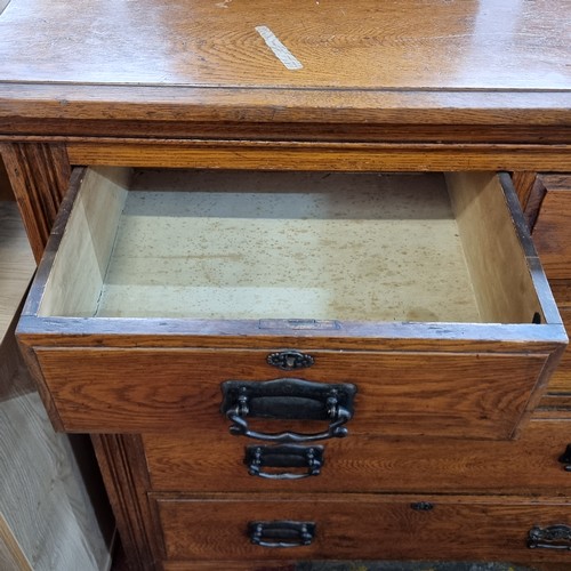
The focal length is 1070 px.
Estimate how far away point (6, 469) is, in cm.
107.1
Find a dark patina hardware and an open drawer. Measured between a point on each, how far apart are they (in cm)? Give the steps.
Dark patina hardware: pixel (288, 407), depth ≈ 94.4 cm
Open drawer: pixel (292, 302), depth ≈ 109.8 cm
Gap across the image ≈ 9.0 cm
Depth gap = 109.8 - 94.4 = 15.4 cm
Straight-line distance = √(gap across the image² + depth gap²) = √(9.0² + 15.4²) = 17.8 cm
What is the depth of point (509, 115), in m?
0.931
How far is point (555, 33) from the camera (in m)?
1.028
